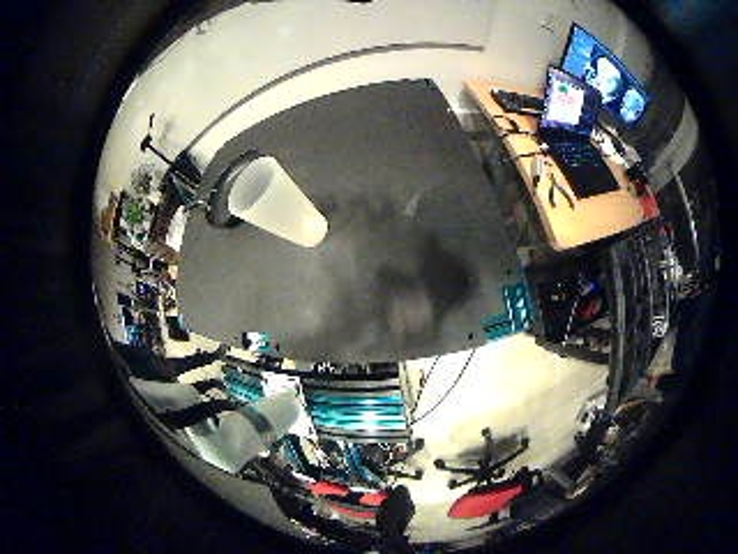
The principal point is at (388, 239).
Between the dark grey table seen at 390,174 and the surface at 252,201, the one that lies farther from the camera is the dark grey table seen at 390,174.
Relative to the surface at 312,231, the surface at 379,105 is further back by 8.5 inches.
Between the surface at 305,123 and the surface at 416,243, the nearer to the camera turns out to be the surface at 416,243.
A straight line from the surface at 252,201 to the dark grey table seen at 390,174 would be 11.0 inches long.
